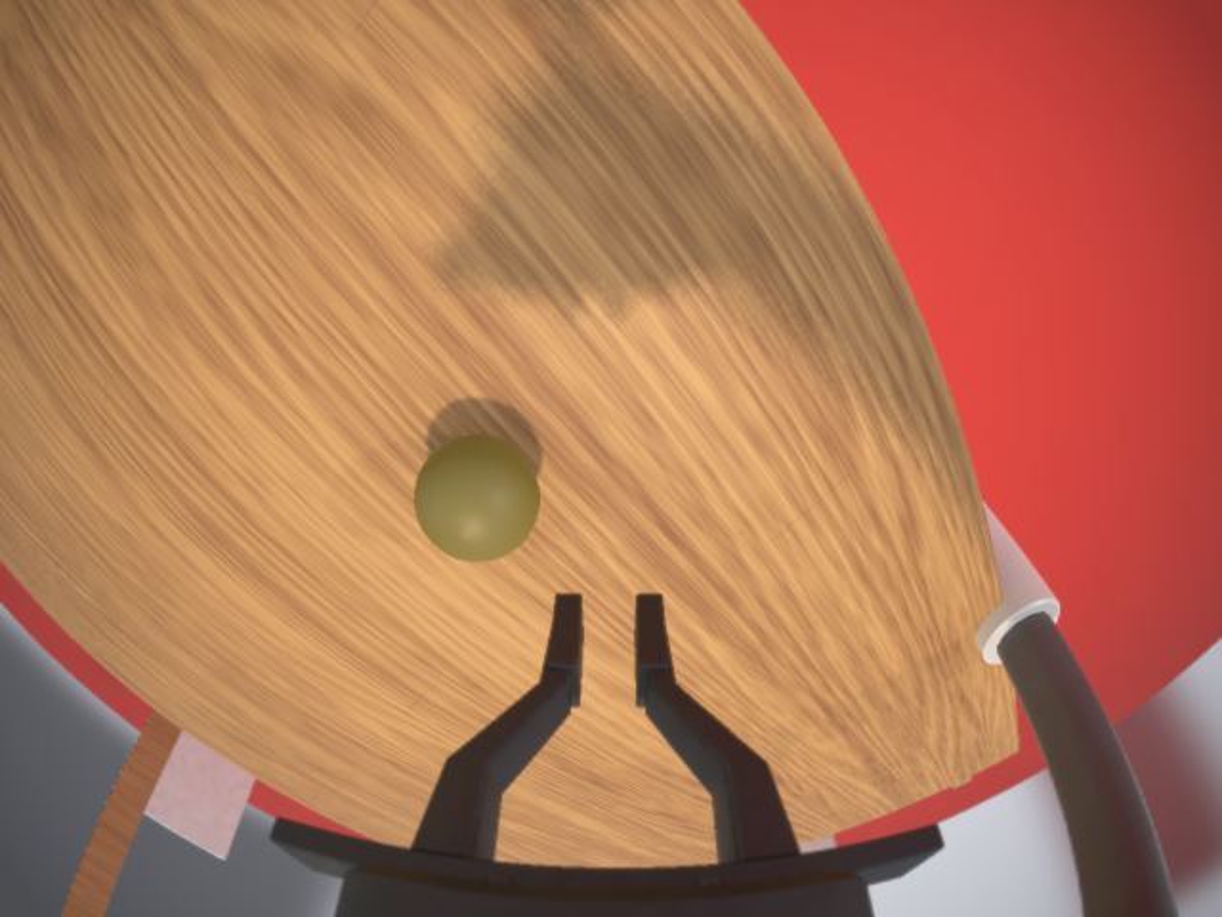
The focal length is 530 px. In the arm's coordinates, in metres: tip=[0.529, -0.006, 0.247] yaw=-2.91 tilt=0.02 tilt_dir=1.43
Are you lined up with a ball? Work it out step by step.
Ball: pixel (476, 499)
Spot straight below the gripper: (614, 380)
Gap right in the image ≈ -0.063 m
Gap up in the image ≈ -0.033 m
Image right, in the arm's axes = (cos(yaw), sin(yaw)) = (cos(-2.91), sin(-2.91)) = (-0.973, -0.230)
Image up, in the arm's axes = (-sin(yaw), cos(yaw)) = (0.230, -0.973)
Move = gap right × image right + gap up × image up = -0.063 × (-0.973, -0.230) + (-0.033) × (0.230, -0.973) = (0.054, 0.047) m
Goal = tip + move = (0.529, -0.006) + (0.054, 0.047) = (0.583, 0.041) m
Length of the move = √(0.054² + 0.047²) = 0.072 m
Lined up (within 0.02 m)? 0.072 ≥ 0.02, so no
